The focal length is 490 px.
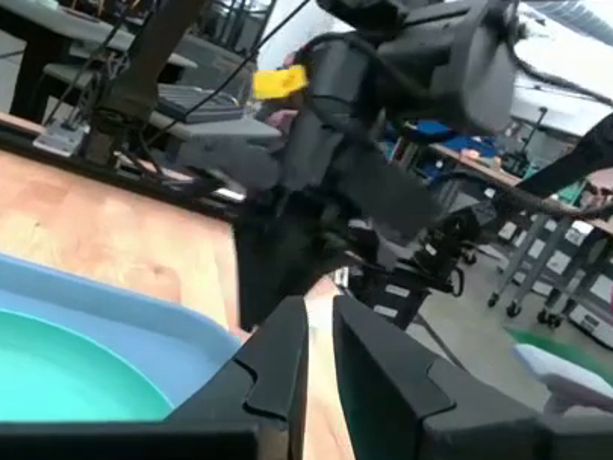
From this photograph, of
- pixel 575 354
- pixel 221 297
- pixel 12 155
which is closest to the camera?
pixel 221 297

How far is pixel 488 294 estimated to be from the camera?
14.546ft

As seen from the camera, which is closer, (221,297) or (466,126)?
(466,126)

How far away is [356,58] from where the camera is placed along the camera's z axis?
12.03 inches

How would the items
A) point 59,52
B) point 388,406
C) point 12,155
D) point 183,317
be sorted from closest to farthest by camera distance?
point 388,406, point 183,317, point 12,155, point 59,52

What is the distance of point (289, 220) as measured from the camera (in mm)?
298

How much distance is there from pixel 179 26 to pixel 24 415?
18.40 inches

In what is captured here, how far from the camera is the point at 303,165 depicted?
0.30 m

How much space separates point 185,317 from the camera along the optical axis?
0.42 metres

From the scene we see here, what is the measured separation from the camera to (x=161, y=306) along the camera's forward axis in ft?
1.35

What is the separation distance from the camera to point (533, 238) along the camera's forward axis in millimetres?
4287

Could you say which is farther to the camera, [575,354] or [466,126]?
[575,354]

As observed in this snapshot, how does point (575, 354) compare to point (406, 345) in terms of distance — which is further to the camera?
point (575, 354)

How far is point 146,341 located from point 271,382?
0.35m

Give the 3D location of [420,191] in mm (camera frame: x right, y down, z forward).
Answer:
(65, -22, 289)

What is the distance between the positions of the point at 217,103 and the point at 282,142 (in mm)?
962

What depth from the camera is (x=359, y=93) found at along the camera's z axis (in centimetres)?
30.4

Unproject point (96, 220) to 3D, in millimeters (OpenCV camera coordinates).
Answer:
(-246, -11, 555)

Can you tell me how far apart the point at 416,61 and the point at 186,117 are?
731 mm

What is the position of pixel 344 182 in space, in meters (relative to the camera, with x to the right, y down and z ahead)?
(0.022, -0.028, 0.293)

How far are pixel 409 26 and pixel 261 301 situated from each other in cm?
19.2

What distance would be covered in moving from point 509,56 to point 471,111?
0.160 ft

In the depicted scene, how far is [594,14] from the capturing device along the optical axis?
4631mm
